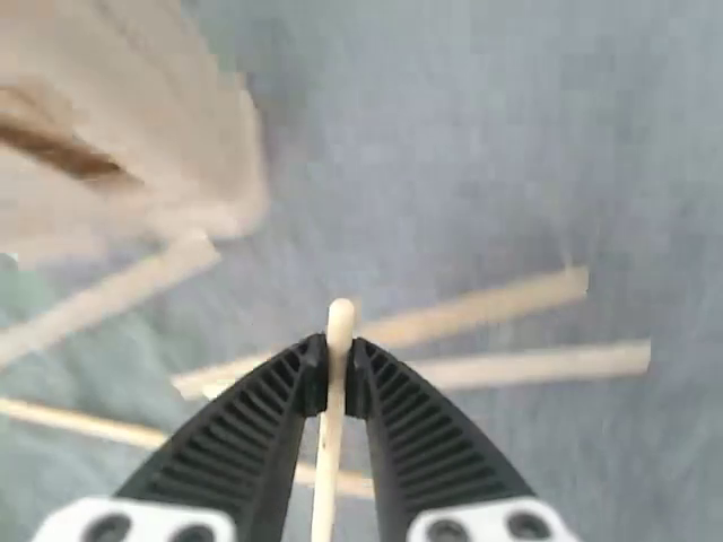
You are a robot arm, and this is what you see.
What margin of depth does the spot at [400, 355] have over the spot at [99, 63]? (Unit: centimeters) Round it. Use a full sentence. Relative to the camera, the spot at [400, 355] is deeper than the spot at [99, 63] by 10 centimetres.
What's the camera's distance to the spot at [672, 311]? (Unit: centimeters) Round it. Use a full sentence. In camera coordinates, the spot at [672, 311] has a depth of 22 centimetres.
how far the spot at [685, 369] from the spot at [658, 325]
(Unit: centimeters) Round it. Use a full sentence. The vector from the spot at [685, 369] to the spot at [658, 325] has a length of 2 centimetres.
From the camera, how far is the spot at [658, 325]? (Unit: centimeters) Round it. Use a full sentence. The camera sees the spot at [658, 325] at a depth of 22 centimetres.
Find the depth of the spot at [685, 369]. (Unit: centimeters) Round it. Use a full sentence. Looking through the camera, the spot at [685, 369] is about 21 centimetres away.
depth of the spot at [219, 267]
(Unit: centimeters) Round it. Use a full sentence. Along the camera's viewing axis, the spot at [219, 267] is 25 centimetres out.
